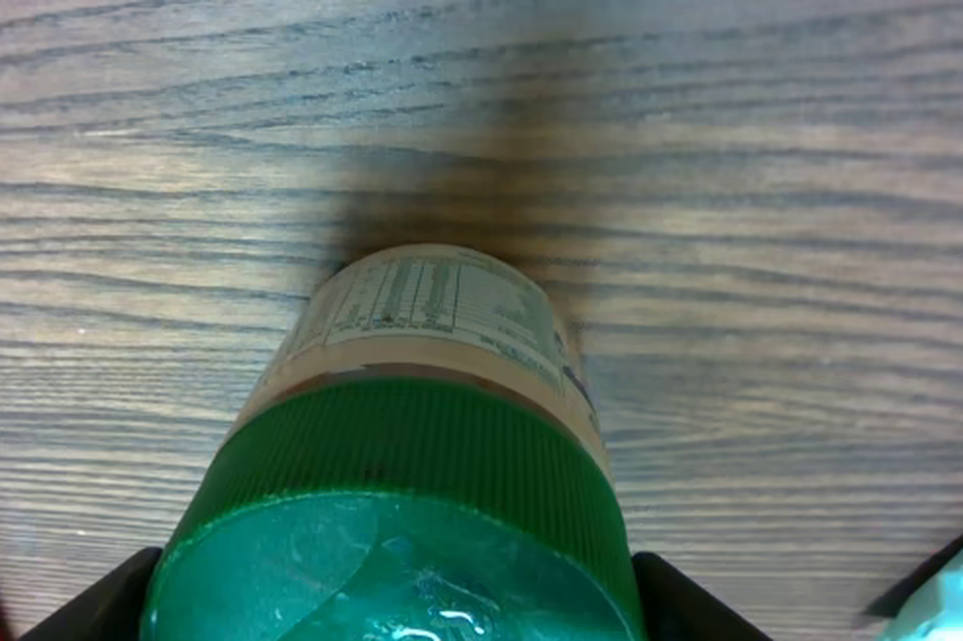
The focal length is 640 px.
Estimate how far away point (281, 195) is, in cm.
13.8
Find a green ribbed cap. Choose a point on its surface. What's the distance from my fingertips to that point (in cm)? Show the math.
Where the fingertips would meet: pixel (405, 583), depth ≈ 9.5 cm
Green ribbed cap: pixel (397, 569), depth ≈ 7.0 cm
Ahead = object depth - fingertip depth = 7.0 - 9.5 = -2.5 cm
Right of the fingertips ≈ -0.1 cm
Down from the fingertips ≈ -1.1 cm
Total distance = √(ahead² + right² + down²) = √((-2.5)² + (-0.1)² + (-1.1)²) = 2.7 cm
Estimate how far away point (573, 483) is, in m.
0.078
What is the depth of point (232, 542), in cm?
7.0
